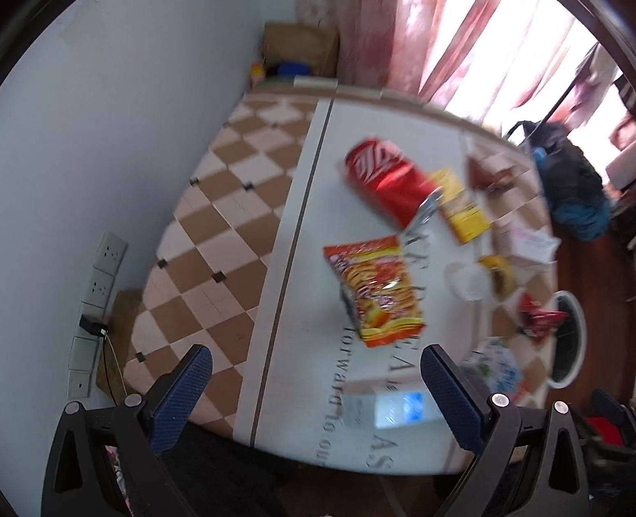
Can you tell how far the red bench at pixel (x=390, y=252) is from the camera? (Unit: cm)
not in frame
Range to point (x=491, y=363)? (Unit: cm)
19.5
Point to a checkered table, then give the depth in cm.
(x=215, y=223), 28.3 centimeters
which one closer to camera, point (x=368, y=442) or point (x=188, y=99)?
point (x=368, y=442)
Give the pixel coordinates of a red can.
(x=386, y=180)
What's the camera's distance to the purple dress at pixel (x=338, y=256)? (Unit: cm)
no purple dress in this image
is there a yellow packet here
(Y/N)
Y
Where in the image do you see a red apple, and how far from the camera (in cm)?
no red apple visible
